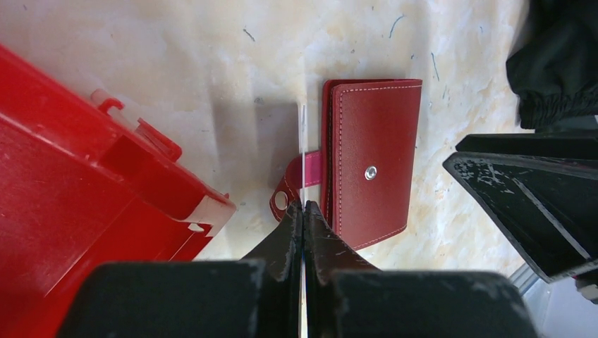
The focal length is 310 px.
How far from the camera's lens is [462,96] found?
26.2 cm

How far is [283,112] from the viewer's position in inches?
6.51

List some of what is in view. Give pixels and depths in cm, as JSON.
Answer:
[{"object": "card", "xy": [381, 134], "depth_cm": 18.4}]

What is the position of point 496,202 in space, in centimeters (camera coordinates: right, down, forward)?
(10.9, 1.9, 17.2)

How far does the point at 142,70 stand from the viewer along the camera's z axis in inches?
4.83

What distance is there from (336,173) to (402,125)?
0.057m

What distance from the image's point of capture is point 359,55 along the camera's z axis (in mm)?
185

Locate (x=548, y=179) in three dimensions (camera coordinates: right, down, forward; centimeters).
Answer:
(12.3, 0.5, 15.1)

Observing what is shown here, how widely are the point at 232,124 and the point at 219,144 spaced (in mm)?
12

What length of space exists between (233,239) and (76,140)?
123 mm

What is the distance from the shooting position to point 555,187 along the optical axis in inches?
5.94

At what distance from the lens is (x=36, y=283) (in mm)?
119

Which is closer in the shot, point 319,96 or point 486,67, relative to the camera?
point 319,96

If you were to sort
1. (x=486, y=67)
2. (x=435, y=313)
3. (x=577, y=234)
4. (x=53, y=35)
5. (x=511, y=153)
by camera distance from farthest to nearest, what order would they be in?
(x=486, y=67) → (x=511, y=153) → (x=577, y=234) → (x=53, y=35) → (x=435, y=313)

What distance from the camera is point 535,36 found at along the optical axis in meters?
0.309

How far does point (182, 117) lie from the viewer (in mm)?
136

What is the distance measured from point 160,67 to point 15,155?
59mm

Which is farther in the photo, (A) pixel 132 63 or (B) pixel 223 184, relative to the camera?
(B) pixel 223 184
